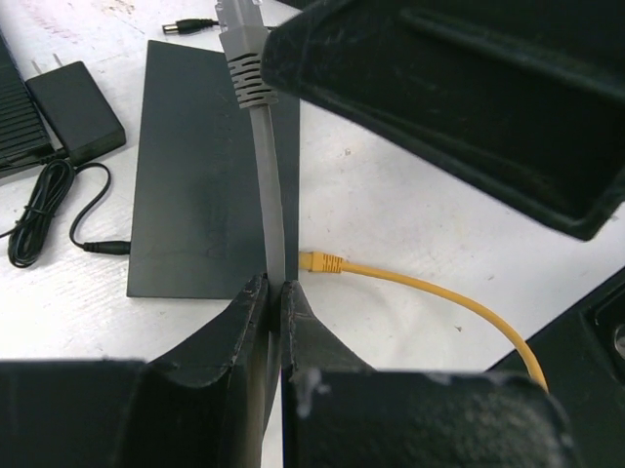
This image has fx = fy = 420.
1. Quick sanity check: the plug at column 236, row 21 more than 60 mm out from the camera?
Yep
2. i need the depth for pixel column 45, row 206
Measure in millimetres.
~230 mm
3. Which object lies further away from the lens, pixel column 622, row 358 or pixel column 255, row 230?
Pixel column 622, row 358
